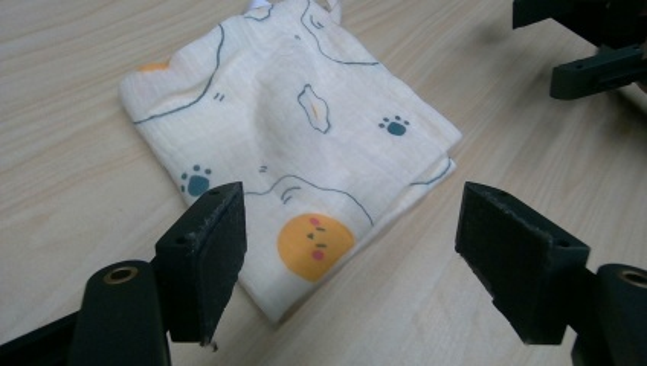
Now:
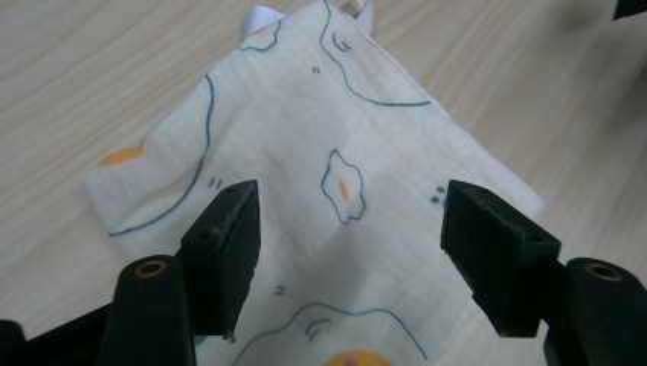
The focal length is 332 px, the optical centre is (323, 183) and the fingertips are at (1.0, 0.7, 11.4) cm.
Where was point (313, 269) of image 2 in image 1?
[289, 151]
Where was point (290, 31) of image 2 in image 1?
[280, 10]
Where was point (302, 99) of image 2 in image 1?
[287, 50]
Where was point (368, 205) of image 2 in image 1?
[332, 125]
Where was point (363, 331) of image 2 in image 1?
[326, 200]
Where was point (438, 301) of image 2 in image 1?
[382, 184]
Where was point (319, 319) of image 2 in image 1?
[292, 187]
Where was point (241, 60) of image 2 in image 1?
[244, 22]
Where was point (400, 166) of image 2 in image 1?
[356, 102]
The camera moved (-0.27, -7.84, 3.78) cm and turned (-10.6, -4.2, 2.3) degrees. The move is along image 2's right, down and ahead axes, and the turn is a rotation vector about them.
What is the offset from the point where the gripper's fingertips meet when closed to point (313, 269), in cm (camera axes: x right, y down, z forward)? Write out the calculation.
Same point in image 1: (289, 151)
Lens distortion: small
Corrected for the turn = (289, 151) rotated by (10.6, 4.2, -2.3) degrees = (310, 88)
Parallax in y = 88 − 269 = -181 px
Pixels from centre = 88 − 183 = -95 px
Depth = (focal length × move down − pixels from centre × move ahead) ÷ parallax = (332 × (-7.84) − (-95) × 3.78) ÷ (-181) = (-2602.88 − (-359.1)) ÷ (-181) = -2243.78 ÷ (-181) = 12.4 cm
Right of the camera = (x − centre x) × depth ÷ focal length = (313 − 323) × 12.4 ÷ 332 = -0.4 cm
Down from the camera = (y − centre y) × depth ÷ focal length = (269 − 183) × 12.4 ÷ 332 = 3.2 cm
From the fingertips = (right, down, depth) − fingertips = (-0.4, 3.2, 12.4) − (1.0, 0.7, 11.4) = (-1.4, 2.5, 1.0) cm
If I closed now, would that point be between the fingertips? no
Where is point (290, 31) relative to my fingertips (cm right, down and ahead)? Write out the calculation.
Same point in image 1: (280, 10)
Lens distortion: small
Corrected for the turn = (280, 10) rotated by (10.6, 4.2, -2.3) degrees = (292, -74)
Parallax in y = -74 − 31 = -105 px
Pixels from centre = -74 − 183 = -257 px
Depth = (focal length × move down − pixels from centre × move ahead) ÷ parallax = (332 × (-7.84) − (-257) × 3.78) ÷ (-105) = (-2602.88 − (-971.46)) ÷ (-105) = -1631.42 ÷ (-105) = 15.5 cm
Right of the camera = (x − centre x) × depth ÷ focal length = (290 − 323) × 15.5 ÷ 332 = -1.5 cm
Down from the camera = (y − centre y) × depth ÷ focal length = (31 − 183) × 15.5 ÷ 332 = -7.1 cm
From the fingertips = (right, down, depth) − fingertips = (-1.5, -7.1, 15.5) − (1.0, 0.7, 11.4) = (-2.5, -7.8, 4.1) cm
If I closed now, would that point be between the fingertips? no
